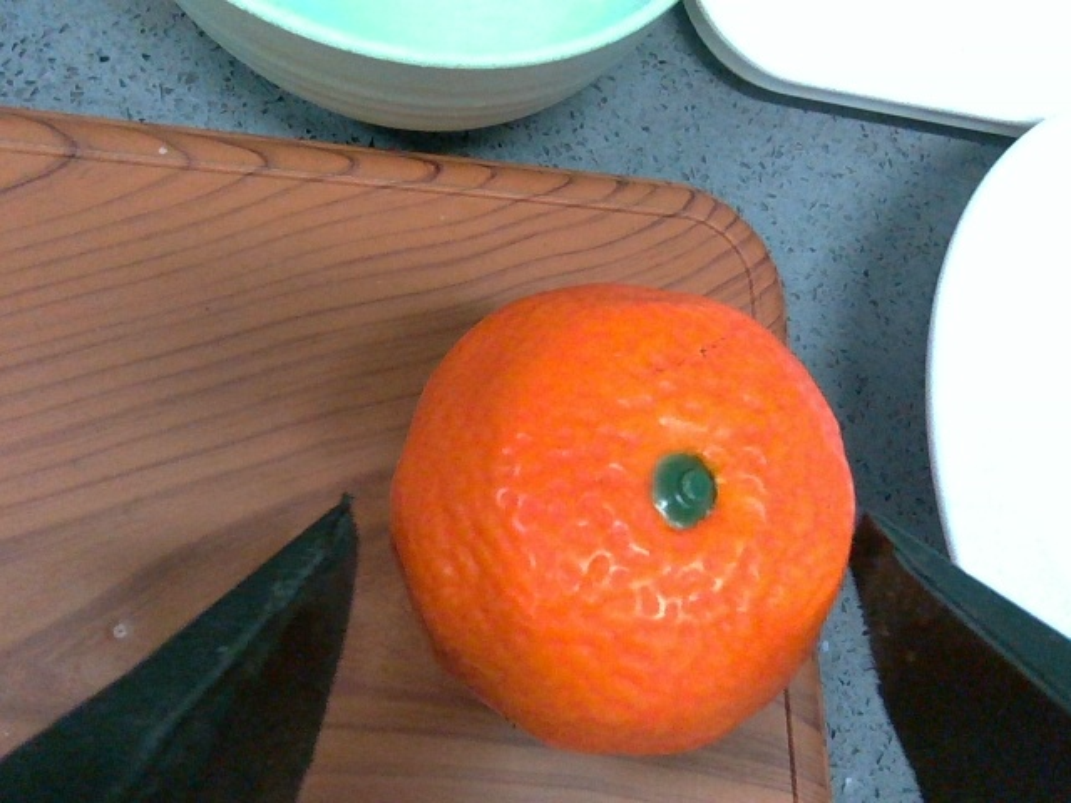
> how wide would u say the orange at pixel column 623, row 511 is
Give it in mm.
Roughly 62 mm
> What is the depth value of the wooden cutting board at pixel column 186, row 370 (mm)?
Roughly 137 mm
> What distance separates the orange at pixel column 623, row 511 from the camera (mm)?
Roughly 78 mm
> The orange at pixel column 623, row 511 is how far from the wooden cutting board at pixel column 186, row 370 (mm)?
Roughly 103 mm
